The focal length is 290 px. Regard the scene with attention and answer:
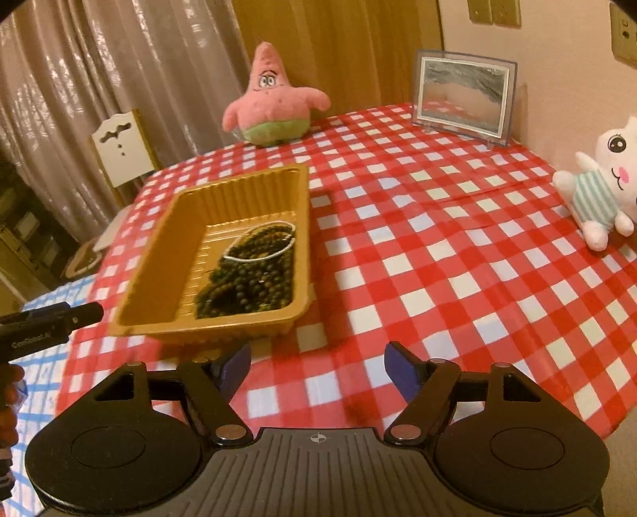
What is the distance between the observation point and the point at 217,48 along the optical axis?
1.093 m

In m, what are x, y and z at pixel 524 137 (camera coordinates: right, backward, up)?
(0.417, -0.449, 0.277)

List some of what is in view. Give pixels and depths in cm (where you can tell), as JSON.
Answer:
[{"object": "pink star plush", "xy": [275, 103], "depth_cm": 54.7}, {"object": "gold plastic tray", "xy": [159, 254], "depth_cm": 34.5}, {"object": "thin silver bangle", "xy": [259, 254]}, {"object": "white cat plush", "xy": [600, 186]}]

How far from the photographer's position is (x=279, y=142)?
2.091ft

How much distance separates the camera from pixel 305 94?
0.565m

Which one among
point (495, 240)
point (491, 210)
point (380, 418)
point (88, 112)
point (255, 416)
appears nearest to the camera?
point (380, 418)

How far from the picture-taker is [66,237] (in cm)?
165.4

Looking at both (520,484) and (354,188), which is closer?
(520,484)

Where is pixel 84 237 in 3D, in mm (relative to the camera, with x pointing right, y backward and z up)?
(-1737, -1707, 276)

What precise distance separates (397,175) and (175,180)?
1.679ft

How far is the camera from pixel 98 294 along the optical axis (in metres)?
0.402

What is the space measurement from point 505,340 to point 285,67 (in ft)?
2.330

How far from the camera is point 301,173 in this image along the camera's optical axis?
1.278 ft

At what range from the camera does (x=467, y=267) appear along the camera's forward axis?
292 mm

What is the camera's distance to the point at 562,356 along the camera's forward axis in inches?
7.73

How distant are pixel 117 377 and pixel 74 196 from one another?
2.172 metres

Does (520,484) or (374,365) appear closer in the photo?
(520,484)

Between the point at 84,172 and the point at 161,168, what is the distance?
58.5 cm
